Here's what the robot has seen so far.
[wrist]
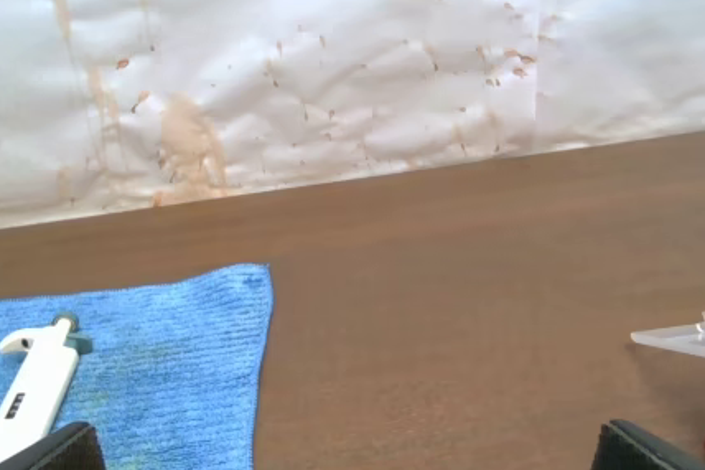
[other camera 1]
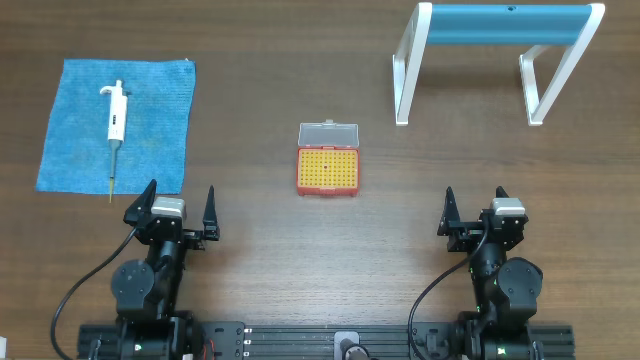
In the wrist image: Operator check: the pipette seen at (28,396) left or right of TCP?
left
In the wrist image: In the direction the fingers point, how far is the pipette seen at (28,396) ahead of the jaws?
0.176 meters
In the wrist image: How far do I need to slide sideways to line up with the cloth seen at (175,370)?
0.125 meters left
